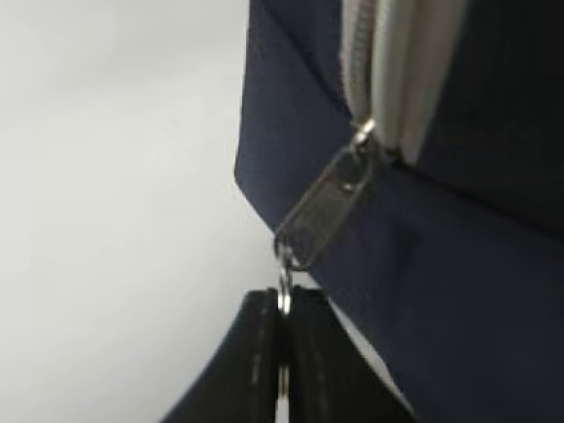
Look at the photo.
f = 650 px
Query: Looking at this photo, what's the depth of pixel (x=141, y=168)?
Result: 26.7 cm
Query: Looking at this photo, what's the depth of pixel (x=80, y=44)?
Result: 33.3 cm
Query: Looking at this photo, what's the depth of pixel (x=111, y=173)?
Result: 26.6 cm
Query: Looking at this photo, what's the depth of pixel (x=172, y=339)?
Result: 21.1 cm
